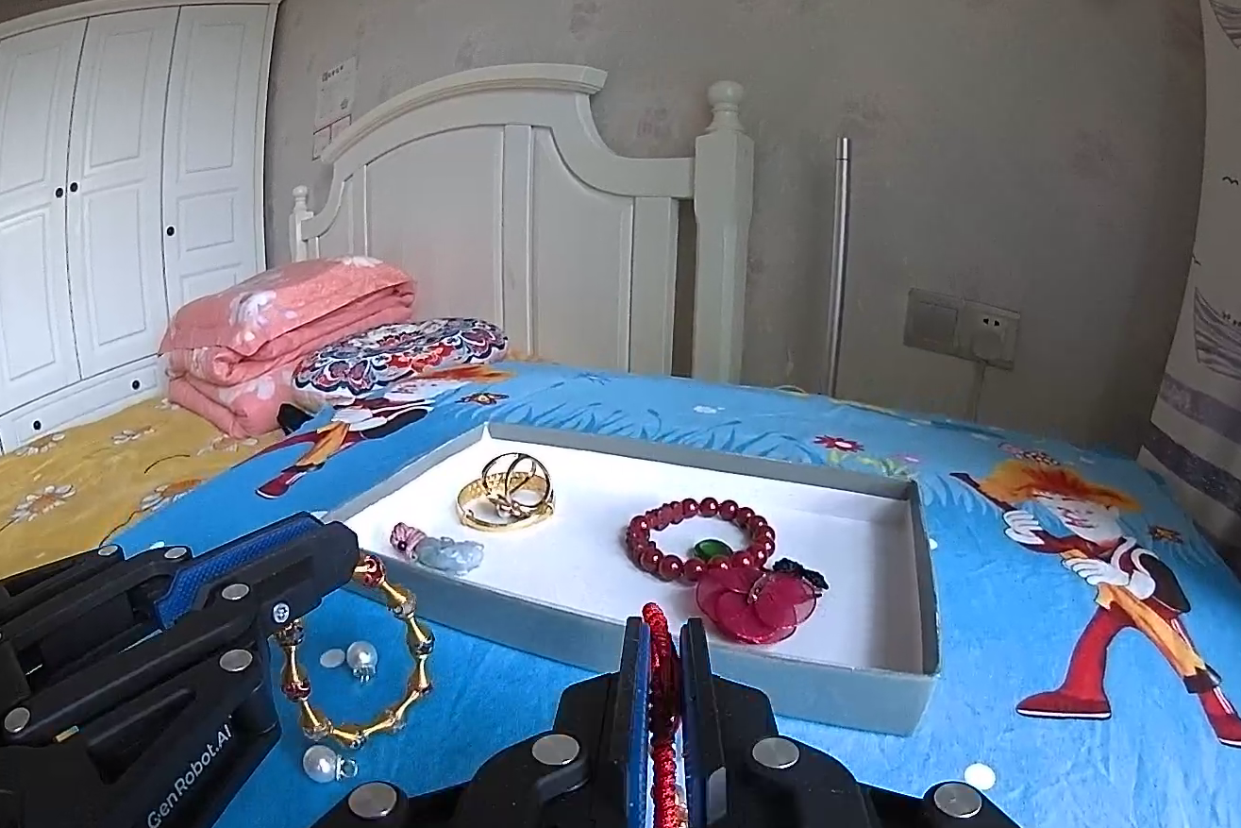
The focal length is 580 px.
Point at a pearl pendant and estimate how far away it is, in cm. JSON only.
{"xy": [319, 764], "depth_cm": 16.1}
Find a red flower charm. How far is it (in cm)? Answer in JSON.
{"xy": [754, 606], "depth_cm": 23.2}
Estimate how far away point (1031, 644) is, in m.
0.24
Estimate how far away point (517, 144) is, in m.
0.97
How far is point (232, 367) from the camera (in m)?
0.91
